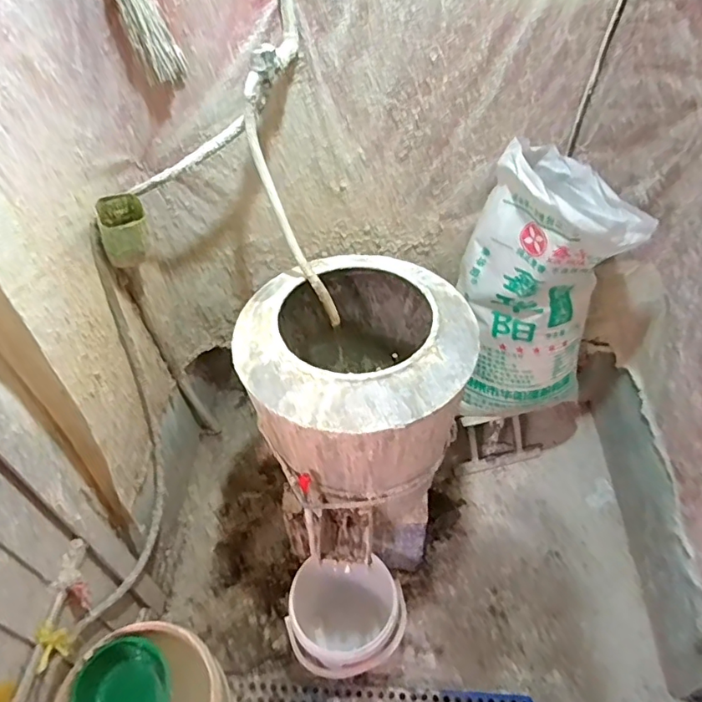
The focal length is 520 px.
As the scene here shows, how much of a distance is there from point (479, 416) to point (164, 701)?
106.5 centimetres

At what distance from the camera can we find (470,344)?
39.93 inches

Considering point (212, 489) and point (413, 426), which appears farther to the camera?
point (212, 489)

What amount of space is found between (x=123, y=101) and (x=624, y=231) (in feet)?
3.850

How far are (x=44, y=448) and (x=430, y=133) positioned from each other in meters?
1.084

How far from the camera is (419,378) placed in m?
0.939

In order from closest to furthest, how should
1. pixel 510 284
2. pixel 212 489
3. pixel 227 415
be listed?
1. pixel 510 284
2. pixel 212 489
3. pixel 227 415

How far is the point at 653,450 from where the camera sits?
1.467 metres

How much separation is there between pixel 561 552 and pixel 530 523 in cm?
12.4

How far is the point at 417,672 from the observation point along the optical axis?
4.592ft

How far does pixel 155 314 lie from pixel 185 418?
1.349ft

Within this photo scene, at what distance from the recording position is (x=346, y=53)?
113.9cm

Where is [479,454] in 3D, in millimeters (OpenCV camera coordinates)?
(444, 357, 1814)

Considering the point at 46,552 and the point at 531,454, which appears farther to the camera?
the point at 531,454

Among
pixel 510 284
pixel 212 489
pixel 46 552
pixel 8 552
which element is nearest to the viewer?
pixel 8 552

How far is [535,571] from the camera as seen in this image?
5.247 feet

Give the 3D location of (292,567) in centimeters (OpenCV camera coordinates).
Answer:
(-18.1, 66.5, 160.9)

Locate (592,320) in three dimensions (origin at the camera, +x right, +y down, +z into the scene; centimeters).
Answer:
(75.9, -9.6, 165.0)

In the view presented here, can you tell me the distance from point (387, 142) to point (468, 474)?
3.678 ft

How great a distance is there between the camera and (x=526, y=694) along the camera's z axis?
1355 mm

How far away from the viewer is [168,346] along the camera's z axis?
157.3 cm

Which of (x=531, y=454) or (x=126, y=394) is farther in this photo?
(x=531, y=454)

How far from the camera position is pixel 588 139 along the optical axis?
4.094 feet
